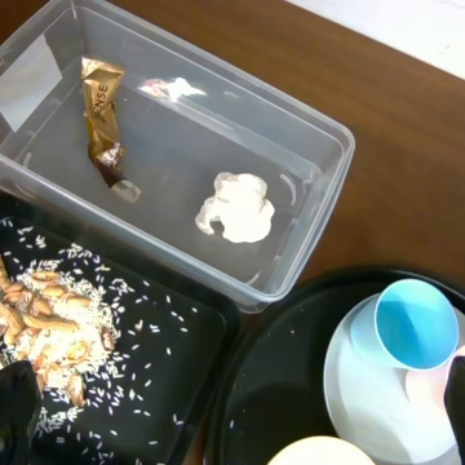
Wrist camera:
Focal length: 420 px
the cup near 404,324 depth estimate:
38.2 centimetres
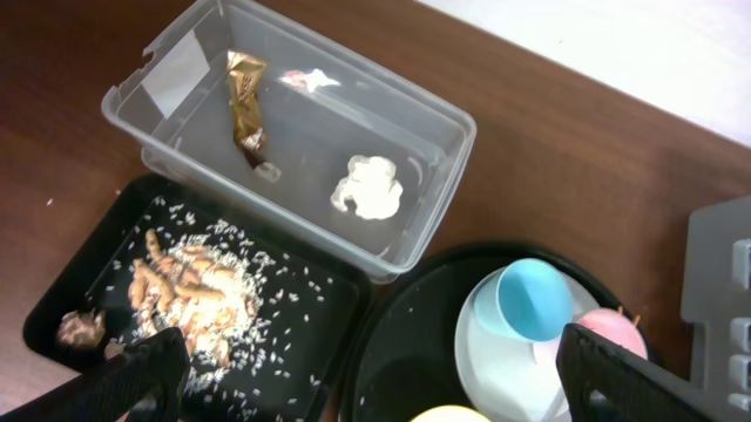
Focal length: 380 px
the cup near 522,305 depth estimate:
37.8 centimetres
